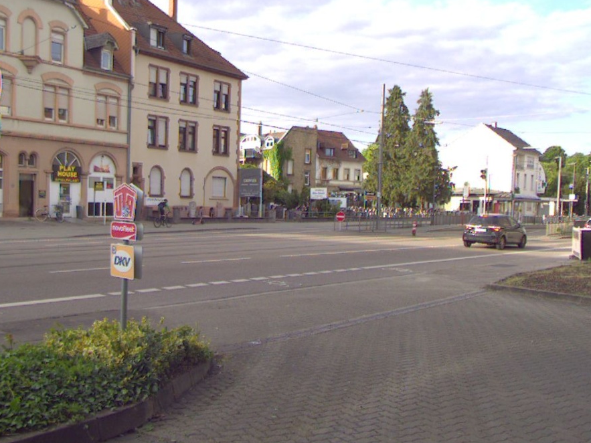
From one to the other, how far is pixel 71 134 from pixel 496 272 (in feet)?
97.4

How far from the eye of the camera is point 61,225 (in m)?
32.6

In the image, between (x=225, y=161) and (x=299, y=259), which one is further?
(x=225, y=161)

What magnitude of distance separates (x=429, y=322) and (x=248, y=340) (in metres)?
2.83

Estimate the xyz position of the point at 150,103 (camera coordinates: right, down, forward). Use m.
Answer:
(-10.21, -7.95, 45.43)

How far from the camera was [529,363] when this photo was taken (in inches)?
288

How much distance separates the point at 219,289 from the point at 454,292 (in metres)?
4.61

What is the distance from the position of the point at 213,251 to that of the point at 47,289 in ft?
28.6

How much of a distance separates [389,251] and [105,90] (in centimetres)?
2577

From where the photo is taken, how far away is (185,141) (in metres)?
49.0

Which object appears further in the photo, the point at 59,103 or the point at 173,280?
the point at 59,103

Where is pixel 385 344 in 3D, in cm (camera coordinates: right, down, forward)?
(107, 145, 826)

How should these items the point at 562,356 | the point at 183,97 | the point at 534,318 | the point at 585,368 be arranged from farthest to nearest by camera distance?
the point at 183,97, the point at 534,318, the point at 562,356, the point at 585,368

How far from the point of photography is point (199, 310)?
34.0 feet

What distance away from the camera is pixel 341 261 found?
779 inches

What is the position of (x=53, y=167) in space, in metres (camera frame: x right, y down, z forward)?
(-14.82, -3.18, 38.86)

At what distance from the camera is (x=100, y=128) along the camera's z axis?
41726mm

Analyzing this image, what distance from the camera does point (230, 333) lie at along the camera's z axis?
879cm

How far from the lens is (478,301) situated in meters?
12.1

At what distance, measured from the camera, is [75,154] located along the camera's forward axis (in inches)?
1584

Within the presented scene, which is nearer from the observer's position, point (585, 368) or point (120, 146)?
point (585, 368)

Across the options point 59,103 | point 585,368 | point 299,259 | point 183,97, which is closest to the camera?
point 585,368

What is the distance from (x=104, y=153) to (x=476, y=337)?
3720 cm
